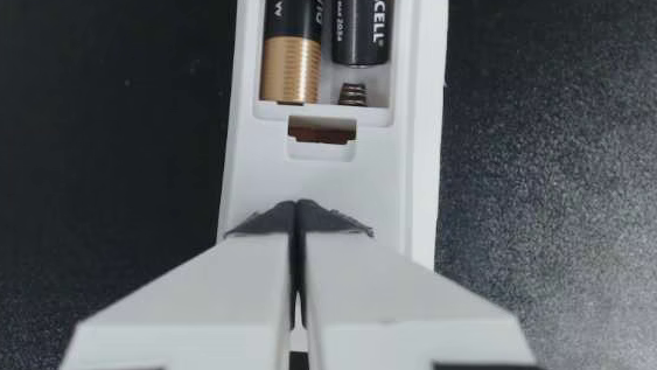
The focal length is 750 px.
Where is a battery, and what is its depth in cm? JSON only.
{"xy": [295, 0], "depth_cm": 16.4}
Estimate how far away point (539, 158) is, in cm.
18.6
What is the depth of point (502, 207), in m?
0.186
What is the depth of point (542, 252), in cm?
18.5
